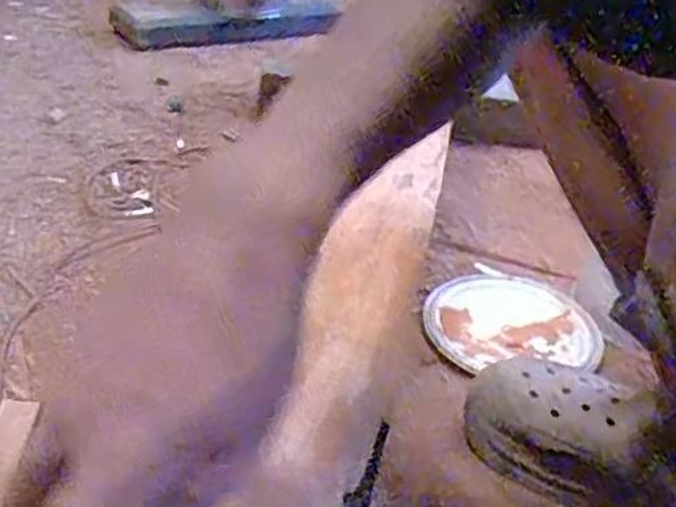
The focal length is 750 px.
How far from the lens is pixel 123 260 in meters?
0.83

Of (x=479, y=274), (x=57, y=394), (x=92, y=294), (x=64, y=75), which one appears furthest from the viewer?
(x=64, y=75)

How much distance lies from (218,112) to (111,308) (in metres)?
0.56

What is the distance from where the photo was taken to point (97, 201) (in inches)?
35.46

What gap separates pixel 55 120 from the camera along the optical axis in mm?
1073

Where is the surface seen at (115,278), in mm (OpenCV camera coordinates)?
(-243, 27, 795)

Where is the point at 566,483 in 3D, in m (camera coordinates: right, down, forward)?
(0.170, 0.173, 0.574)

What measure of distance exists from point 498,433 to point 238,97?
808 millimetres

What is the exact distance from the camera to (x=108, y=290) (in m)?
0.78

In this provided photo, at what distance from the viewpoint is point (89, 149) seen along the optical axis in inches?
39.31

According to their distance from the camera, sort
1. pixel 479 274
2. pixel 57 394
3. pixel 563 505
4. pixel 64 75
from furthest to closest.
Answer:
pixel 64 75 > pixel 479 274 > pixel 57 394 > pixel 563 505

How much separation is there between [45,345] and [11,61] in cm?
77.5

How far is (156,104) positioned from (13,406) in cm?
70.6

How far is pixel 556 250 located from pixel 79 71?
3.379 feet

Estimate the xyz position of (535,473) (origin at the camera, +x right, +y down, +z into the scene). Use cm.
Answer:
(15.2, 17.0, 59.0)

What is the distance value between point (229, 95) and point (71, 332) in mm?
645

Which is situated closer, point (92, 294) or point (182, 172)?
point (92, 294)

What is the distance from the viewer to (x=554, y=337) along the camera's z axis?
80.2cm

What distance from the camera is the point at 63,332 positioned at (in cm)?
70.9

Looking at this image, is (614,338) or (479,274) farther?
(479,274)

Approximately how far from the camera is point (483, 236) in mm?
977

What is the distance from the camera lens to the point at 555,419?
611 millimetres

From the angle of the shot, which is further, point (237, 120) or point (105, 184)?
point (237, 120)
